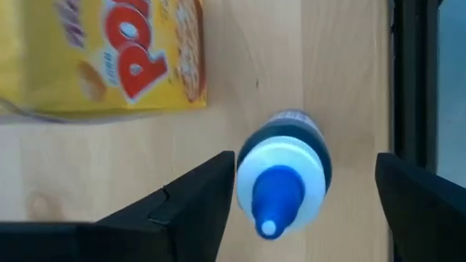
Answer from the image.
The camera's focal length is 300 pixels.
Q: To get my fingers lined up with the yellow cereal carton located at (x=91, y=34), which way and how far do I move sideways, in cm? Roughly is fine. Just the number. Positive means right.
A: -6
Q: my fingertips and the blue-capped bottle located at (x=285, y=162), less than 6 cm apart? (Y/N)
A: Y.
